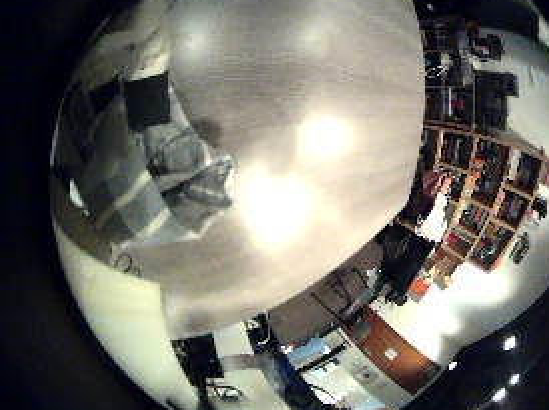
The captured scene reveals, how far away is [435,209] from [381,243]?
4.157 ft

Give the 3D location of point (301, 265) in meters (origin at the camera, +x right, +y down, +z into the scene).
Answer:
(0.039, 0.098, 0.237)

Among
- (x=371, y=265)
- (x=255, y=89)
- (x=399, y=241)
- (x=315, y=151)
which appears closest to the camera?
(x=255, y=89)

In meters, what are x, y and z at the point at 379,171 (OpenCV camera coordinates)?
(0.169, -0.053, 0.200)

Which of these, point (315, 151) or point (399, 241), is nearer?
point (315, 151)

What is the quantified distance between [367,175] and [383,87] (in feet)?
0.46

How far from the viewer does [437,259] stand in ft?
3.98

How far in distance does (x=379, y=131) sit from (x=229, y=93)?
7.98 inches

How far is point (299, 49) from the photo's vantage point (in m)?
0.10

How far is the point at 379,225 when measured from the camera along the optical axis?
0.27 m

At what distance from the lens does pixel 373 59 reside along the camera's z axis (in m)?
0.11

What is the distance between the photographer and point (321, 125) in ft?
0.47

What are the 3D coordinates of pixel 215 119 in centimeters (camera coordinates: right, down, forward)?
(-5.6, -7.1, 11.8)

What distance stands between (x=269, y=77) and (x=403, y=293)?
3.17 meters

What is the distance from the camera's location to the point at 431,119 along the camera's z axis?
2.800 ft

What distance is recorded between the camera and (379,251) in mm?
2018

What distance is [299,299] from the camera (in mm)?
1796

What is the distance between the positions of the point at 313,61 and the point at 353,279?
2.65 meters

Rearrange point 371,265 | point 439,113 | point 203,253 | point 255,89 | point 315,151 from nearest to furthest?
point 255,89, point 315,151, point 203,253, point 439,113, point 371,265

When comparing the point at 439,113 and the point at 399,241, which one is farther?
the point at 399,241

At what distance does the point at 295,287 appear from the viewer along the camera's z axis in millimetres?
262

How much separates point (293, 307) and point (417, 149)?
222.1 centimetres

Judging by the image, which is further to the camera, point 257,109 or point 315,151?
point 315,151
